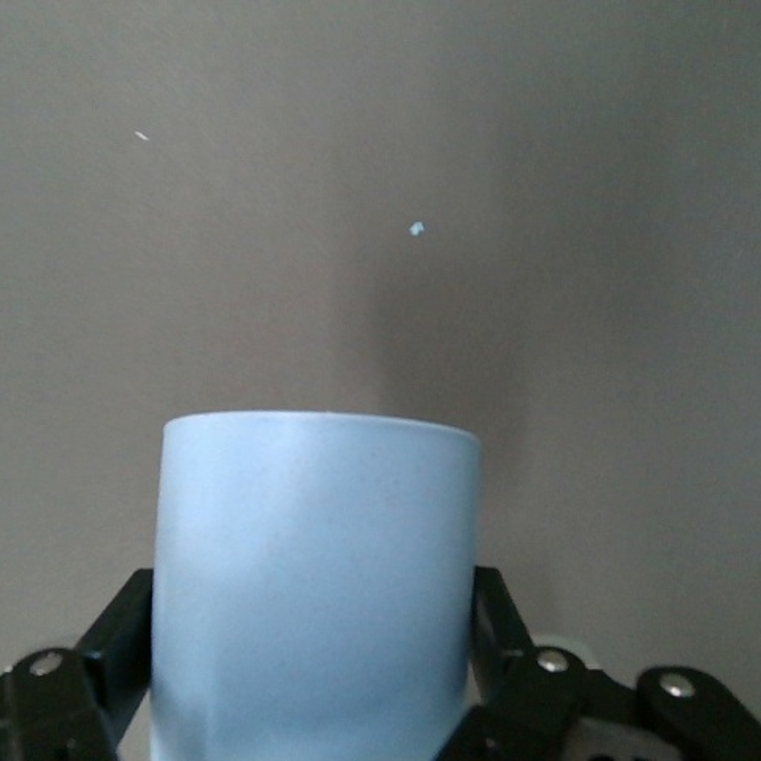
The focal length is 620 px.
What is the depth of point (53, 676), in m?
0.107
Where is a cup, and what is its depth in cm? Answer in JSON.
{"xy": [314, 547], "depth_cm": 10.9}
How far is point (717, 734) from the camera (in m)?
0.089
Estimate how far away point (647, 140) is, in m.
0.311
